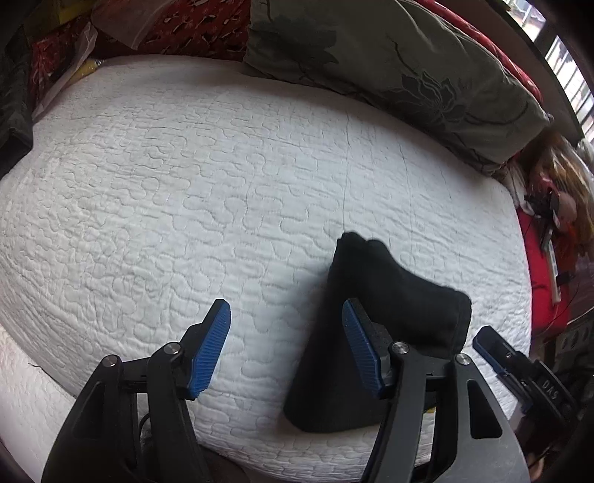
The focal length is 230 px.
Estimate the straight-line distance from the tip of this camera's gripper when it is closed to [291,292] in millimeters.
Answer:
63

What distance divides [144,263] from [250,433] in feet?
0.58

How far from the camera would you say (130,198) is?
0.19m

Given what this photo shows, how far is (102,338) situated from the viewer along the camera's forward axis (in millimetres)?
142

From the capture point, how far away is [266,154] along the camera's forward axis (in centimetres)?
24.4

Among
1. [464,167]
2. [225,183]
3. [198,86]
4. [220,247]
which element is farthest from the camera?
[464,167]

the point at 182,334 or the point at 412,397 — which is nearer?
the point at 412,397

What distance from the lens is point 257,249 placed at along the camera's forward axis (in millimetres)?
199

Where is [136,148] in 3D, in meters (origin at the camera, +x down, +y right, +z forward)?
(-0.114, -0.181, 0.215)

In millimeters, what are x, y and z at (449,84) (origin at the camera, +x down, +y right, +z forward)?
(-281, 287, 250)

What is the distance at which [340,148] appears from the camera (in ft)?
0.89

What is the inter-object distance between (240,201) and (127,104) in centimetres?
27.6

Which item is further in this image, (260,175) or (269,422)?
(260,175)

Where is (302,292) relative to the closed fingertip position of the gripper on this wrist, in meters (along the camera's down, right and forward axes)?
(0.007, 0.014, 0.065)

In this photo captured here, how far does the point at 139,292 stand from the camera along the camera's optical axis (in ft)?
0.53

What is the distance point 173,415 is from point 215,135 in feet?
0.89

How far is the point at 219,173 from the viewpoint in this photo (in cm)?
22.3

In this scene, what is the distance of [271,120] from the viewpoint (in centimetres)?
27.1

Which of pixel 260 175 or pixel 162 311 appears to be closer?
pixel 162 311

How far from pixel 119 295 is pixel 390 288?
218 mm

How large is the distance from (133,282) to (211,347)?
124mm

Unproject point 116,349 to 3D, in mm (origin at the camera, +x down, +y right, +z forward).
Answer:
(92, -148, 142)

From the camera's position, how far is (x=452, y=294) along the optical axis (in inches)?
6.41

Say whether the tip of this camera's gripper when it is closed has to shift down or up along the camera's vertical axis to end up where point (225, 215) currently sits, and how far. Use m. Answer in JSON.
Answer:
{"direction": "up", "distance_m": 0.061}

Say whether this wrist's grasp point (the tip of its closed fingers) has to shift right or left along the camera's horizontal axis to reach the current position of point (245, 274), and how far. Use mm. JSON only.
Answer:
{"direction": "left", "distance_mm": 34}

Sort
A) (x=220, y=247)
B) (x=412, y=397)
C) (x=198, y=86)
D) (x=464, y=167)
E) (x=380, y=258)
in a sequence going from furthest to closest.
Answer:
(x=464, y=167)
(x=198, y=86)
(x=220, y=247)
(x=380, y=258)
(x=412, y=397)

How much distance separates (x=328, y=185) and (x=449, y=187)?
244mm
